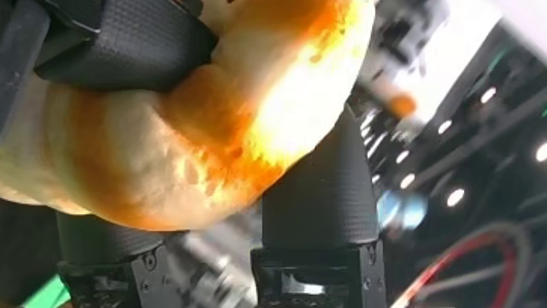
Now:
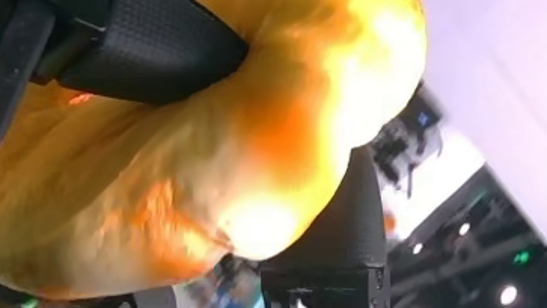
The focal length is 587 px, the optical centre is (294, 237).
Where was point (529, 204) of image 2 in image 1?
out of view
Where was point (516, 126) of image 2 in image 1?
out of view
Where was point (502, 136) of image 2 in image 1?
out of view
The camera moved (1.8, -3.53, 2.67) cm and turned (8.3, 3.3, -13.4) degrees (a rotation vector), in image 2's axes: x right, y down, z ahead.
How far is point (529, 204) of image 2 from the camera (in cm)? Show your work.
Same point in image 1: out of view, so can't triangulate
Depth ~ 252.1 cm
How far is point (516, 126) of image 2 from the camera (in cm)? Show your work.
Same point in image 1: out of view, so can't triangulate
Depth ~ 230.0 cm
